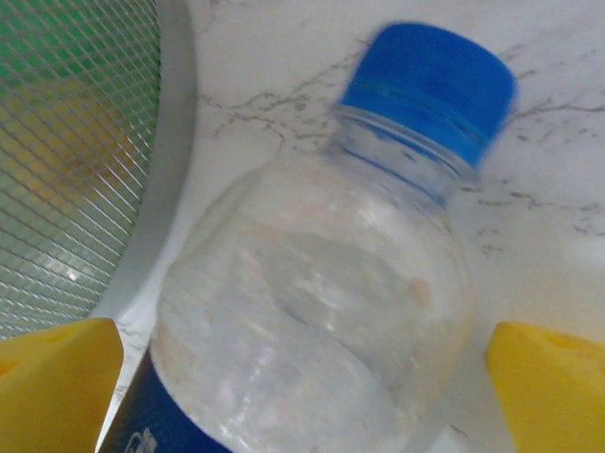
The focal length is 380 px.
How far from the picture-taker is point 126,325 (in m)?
0.138

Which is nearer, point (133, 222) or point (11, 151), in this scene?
point (11, 151)

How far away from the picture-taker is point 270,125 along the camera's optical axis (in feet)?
0.373

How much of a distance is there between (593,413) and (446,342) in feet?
0.111

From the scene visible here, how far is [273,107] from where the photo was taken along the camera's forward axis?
11.3 cm

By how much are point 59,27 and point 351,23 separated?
71mm

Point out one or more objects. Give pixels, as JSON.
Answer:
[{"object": "clear plastic bottle", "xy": [312, 312]}]

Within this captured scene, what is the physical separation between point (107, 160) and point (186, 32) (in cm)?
5.1

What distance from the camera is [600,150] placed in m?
0.083

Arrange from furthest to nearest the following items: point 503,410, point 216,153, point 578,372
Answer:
point 216,153
point 503,410
point 578,372

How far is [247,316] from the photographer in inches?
2.99

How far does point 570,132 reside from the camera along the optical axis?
0.085 meters

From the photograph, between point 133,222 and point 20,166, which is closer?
point 20,166

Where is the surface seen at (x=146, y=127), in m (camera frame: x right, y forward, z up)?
(-0.042, 0.100, 0.027)

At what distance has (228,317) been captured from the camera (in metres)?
0.076

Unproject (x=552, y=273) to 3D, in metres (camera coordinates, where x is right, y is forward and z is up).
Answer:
(0.059, 0.088, -0.011)

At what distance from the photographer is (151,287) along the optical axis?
0.133 m

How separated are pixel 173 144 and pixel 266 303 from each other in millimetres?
62
